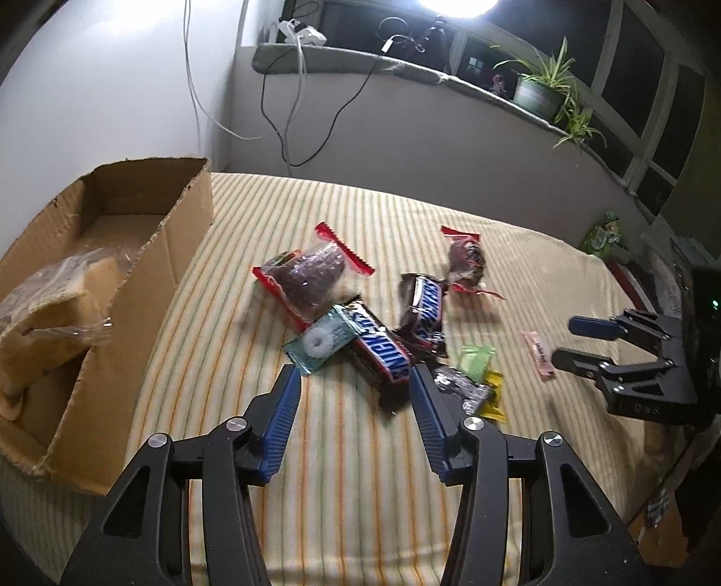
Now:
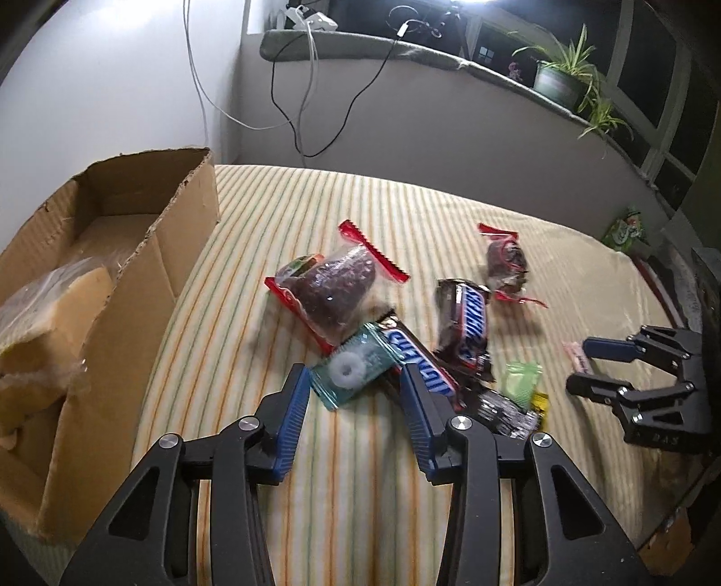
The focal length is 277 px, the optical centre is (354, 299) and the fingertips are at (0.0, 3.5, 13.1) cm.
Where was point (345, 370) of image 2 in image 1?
[316, 342]
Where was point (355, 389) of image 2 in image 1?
[324, 358]
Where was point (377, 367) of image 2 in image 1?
[343, 339]
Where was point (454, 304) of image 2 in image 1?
[413, 293]
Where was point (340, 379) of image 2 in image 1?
[312, 350]
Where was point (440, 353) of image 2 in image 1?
[399, 332]
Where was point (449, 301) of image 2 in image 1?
[410, 291]
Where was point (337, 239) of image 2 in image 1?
[314, 238]
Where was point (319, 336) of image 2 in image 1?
[296, 315]
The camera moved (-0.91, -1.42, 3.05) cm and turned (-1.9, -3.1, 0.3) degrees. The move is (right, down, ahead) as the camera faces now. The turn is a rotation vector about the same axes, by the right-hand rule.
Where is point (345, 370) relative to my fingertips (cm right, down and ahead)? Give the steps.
In image 1: (316, 342)
Lens distortion: small
Corrected for the turn = (316, 342) rotated by (1.9, 3.1, -0.3) degrees = (332, 333)
Shift in y = 333 - 370 = -37 px
Pixels from centre = 333 - 299 = 34 px
Depth = (focal length * move down - pixels from centre * move ahead) / shift = (277 * (-1.42) - 34 * 3.05) / (-37) = (-393.34 - 103.7) / (-37) = -497.04 / (-37) = 13.4 cm
Right of the camera = (x - centre x) * depth / focal length = (345 - 354) * 13.4 / 277 = -0.4 cm
Down from the camera = (y - centre y) * depth / focal length = (370 - 299) * 13.4 / 277 = 3.4 cm
From the fingertips = (right, down, depth) - fingertips = (-0.4, 3.4, 13.4) - (0.0, 3.5, 13.1) = (-0.4, -0.1, 0.3) cm
Between the fingers? yes
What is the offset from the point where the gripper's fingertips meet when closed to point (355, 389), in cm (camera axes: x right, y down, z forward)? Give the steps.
In image 1: (324, 358)
Lens distortion: small
Corrected for the turn = (324, 358) rotated by (1.9, 3.1, -0.3) degrees = (340, 348)
Shift in y = 348 - 389 = -41 px
Pixels from centre = 348 - 299 = 49 px
Depth = (focal length * move down - pixels from centre * move ahead) / shift = (277 * (-1.42) - 49 * 3.05) / (-41) = (-393.34 - 149.45) / (-41) = -542.79 / (-41) = 13.2 cm
Right of the camera ≈ 0.0 cm
Down from the camera ≈ 4.5 cm
From the fingertips = (right, down, depth) - fingertips = (0.0, 4.5, 13.2) - (0.0, 3.5, 13.1) = (0.0, 1.0, 0.1) cm
Between the fingers? yes
